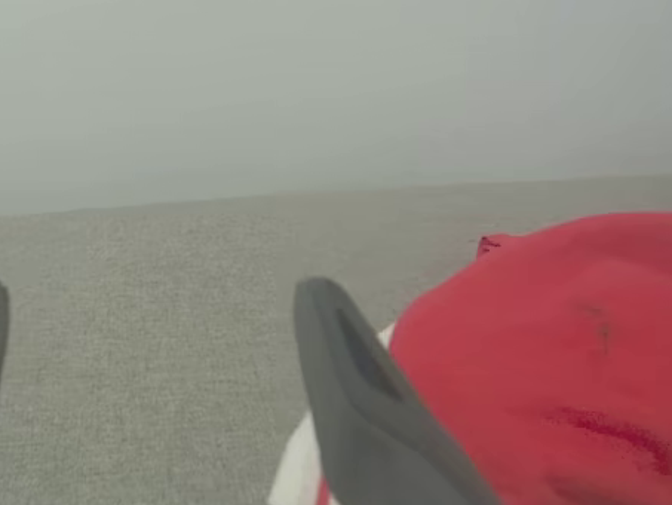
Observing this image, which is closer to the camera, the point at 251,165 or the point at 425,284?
the point at 425,284

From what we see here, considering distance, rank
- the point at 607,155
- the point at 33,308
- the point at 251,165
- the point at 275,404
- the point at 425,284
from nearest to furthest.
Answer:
the point at 275,404
the point at 33,308
the point at 425,284
the point at 251,165
the point at 607,155

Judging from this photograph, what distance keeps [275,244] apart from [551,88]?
1.167ft

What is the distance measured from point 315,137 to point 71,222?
0.845ft

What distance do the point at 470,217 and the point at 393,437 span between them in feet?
1.190

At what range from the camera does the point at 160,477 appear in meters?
0.239

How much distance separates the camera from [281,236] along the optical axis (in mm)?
400

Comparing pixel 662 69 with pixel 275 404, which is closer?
pixel 275 404

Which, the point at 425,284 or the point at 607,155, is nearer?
the point at 425,284

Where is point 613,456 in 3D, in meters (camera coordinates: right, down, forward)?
(0.073, 0.055, 0.214)

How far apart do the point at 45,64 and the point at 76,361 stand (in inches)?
13.02

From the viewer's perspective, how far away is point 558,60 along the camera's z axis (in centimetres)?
63.8

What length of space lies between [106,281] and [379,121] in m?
0.339

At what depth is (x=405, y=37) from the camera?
59.4 centimetres

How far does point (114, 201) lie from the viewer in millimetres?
597

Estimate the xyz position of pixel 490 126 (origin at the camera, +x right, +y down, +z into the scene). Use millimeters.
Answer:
(126, -107, 653)

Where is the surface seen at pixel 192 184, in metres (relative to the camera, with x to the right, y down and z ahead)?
(-0.122, -0.058, 0.607)

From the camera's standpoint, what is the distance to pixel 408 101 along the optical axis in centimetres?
62.2

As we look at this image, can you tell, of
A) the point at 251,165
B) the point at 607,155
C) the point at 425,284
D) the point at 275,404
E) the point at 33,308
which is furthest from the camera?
the point at 607,155

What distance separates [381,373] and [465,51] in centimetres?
56.3

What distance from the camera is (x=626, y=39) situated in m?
0.645

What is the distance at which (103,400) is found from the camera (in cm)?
26.8

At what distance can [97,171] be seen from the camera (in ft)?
1.903
